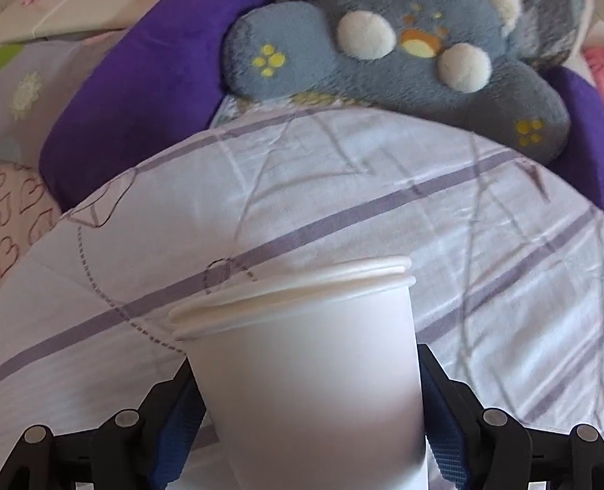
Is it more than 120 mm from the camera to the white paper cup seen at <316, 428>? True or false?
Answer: False
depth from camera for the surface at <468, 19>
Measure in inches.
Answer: Approximately 17.3 in.
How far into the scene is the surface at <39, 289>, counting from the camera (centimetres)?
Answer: Around 13.2 cm.
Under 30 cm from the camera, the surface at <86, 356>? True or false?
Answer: True
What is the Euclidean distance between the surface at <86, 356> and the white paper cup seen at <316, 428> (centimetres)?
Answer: 11.4 cm
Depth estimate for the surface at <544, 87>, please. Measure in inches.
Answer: 17.8 in or so.
